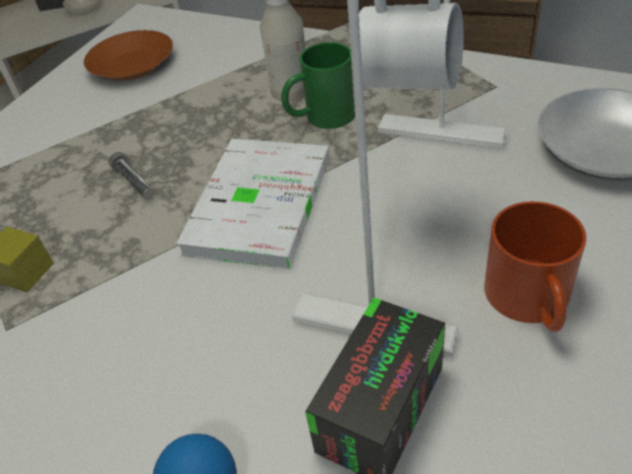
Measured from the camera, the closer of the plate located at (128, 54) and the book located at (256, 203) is the book.
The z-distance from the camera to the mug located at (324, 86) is 83 cm.
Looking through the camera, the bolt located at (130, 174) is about 82 cm away.
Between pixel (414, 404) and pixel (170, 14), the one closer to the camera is pixel (414, 404).
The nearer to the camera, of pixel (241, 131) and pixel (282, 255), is pixel (282, 255).
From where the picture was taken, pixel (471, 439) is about 55 cm away.
